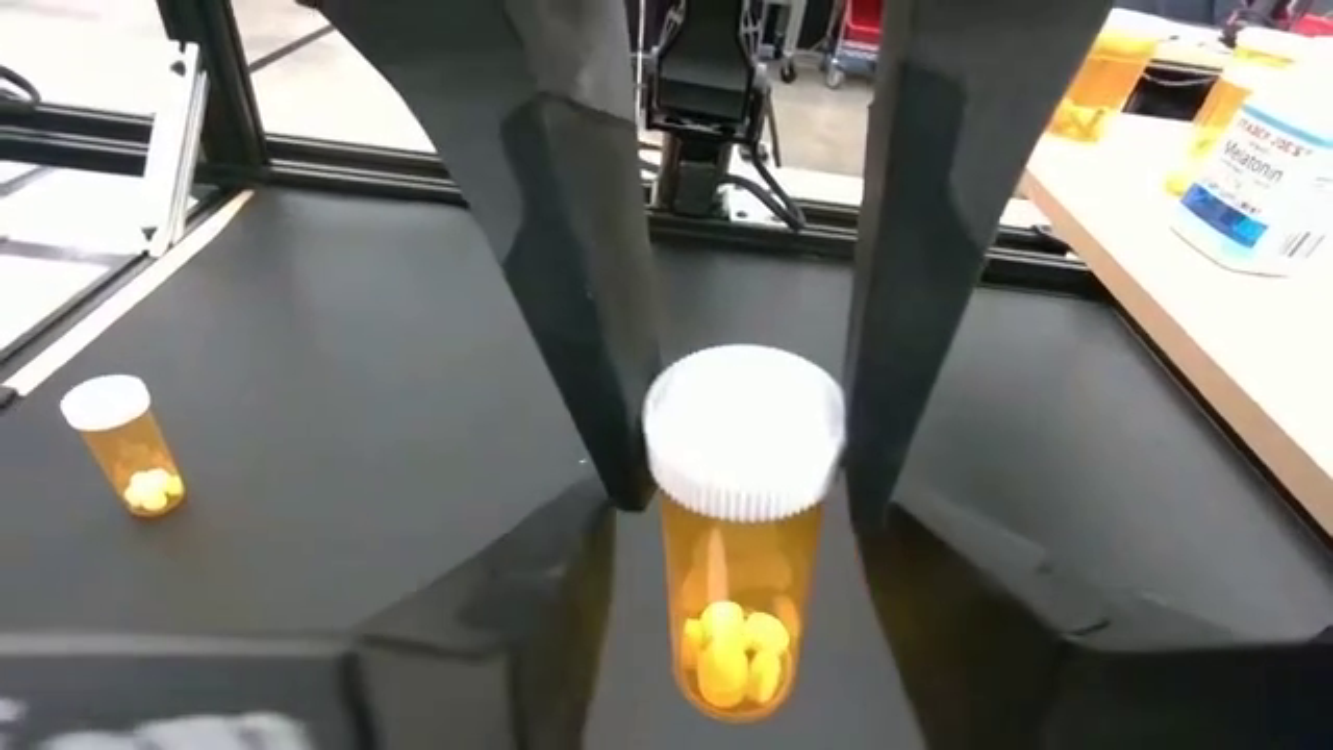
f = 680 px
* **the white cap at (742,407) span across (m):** 0.024
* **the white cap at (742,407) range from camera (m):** 0.085
